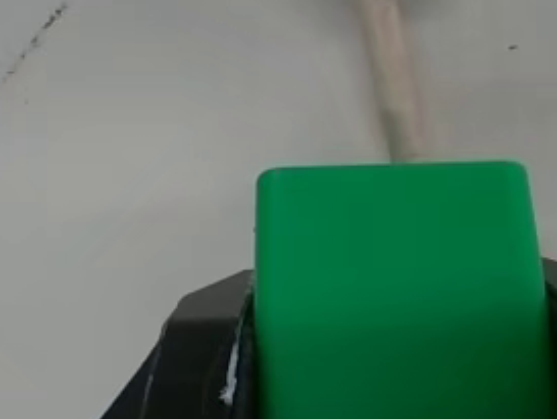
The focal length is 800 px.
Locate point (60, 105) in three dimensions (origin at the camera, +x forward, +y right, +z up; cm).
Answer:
(11.8, -3.2, 1.5)

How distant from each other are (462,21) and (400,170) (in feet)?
0.151

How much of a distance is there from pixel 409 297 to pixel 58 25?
77 mm

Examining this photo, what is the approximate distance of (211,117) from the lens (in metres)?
0.115

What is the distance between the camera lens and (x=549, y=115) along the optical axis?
0.110 meters

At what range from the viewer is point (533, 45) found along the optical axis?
11.5cm

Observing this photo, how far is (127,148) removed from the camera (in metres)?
0.114

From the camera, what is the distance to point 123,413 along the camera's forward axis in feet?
0.223

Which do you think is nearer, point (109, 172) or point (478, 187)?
point (478, 187)

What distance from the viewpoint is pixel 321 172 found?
0.081m

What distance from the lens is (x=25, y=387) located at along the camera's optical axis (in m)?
0.100

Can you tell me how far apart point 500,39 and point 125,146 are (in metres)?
0.056

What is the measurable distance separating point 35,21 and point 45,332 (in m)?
0.051

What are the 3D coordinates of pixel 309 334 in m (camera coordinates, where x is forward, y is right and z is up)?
(0.075, 0.003, -0.012)

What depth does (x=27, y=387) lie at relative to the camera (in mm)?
100

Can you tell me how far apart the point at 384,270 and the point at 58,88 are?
65 millimetres

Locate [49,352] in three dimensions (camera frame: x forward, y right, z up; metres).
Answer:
(0.102, -0.029, -0.018)

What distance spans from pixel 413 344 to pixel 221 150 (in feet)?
0.161

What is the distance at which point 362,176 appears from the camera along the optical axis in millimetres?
80
